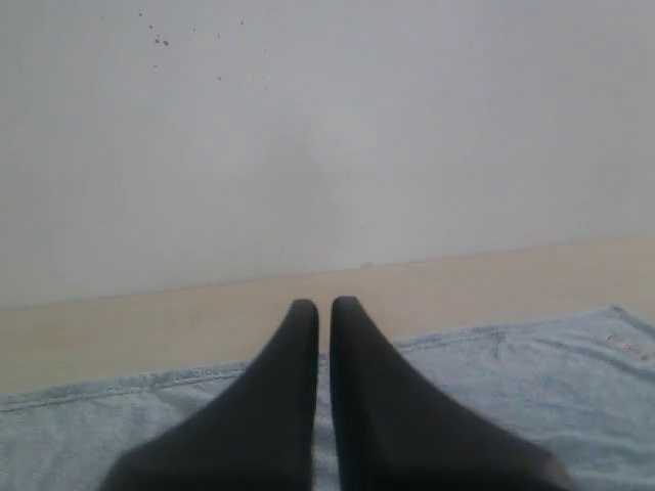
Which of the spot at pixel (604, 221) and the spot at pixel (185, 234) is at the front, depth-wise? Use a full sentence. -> Of the spot at pixel (185, 234) and the spot at pixel (604, 221), the one nearer the lens is the spot at pixel (185, 234).
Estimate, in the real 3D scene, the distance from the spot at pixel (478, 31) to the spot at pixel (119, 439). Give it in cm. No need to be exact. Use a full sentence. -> Measured in 3D, the distance from the spot at pixel (478, 31) to the spot at pixel (119, 439) is 66 centimeters.
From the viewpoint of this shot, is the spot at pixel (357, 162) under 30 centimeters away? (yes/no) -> no
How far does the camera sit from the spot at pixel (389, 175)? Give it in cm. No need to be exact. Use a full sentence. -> The z-distance from the camera to the spot at pixel (389, 175) is 75 centimeters.
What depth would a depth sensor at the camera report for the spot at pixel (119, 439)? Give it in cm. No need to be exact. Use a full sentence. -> The spot at pixel (119, 439) lies at roughly 42 centimeters from the camera.
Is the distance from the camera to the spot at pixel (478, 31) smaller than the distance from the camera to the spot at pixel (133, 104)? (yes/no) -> no
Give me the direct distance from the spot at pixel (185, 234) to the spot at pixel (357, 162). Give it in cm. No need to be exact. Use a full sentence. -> The spot at pixel (185, 234) and the spot at pixel (357, 162) sit about 26 centimeters from each other.
